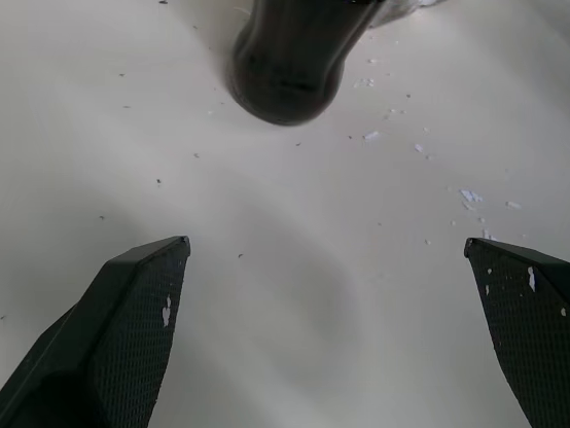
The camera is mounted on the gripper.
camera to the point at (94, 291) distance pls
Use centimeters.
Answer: Roughly 7.0 centimeters.
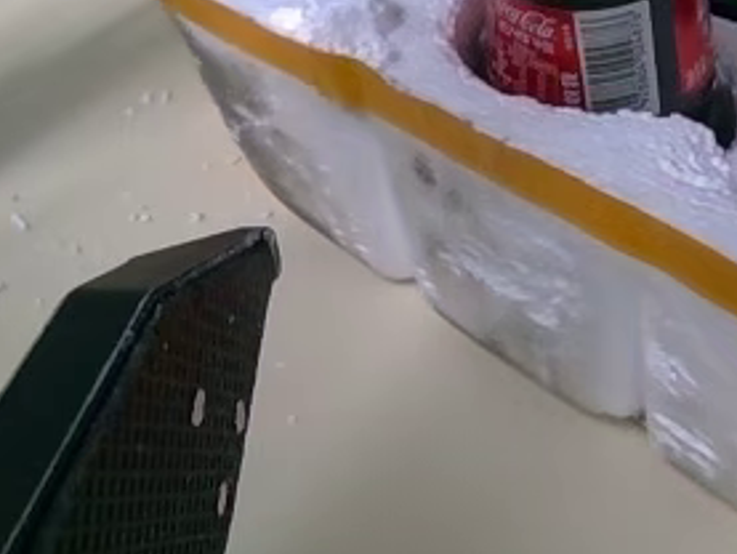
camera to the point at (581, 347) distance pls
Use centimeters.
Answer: Roughly 24.2 centimeters.
